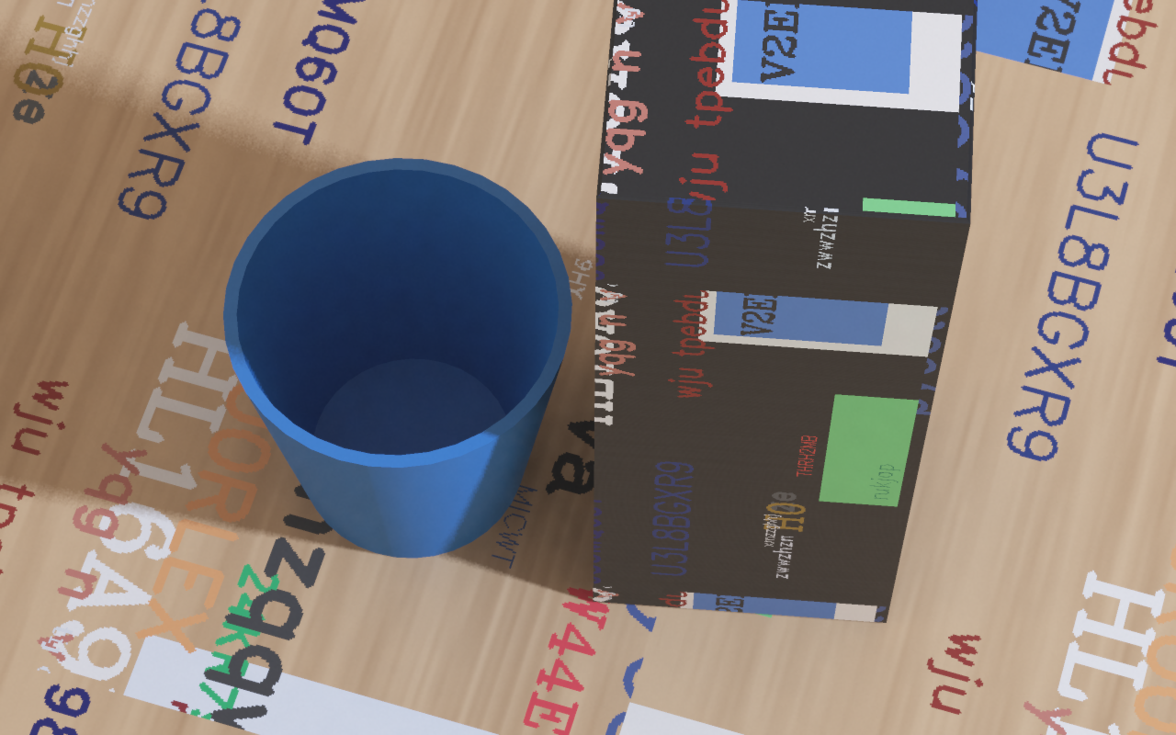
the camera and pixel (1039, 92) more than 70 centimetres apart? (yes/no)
Yes.

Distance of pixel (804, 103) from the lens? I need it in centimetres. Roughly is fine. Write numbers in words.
Sixty-four centimetres.

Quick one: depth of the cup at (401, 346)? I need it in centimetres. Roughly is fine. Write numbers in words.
Eighty-three centimetres.

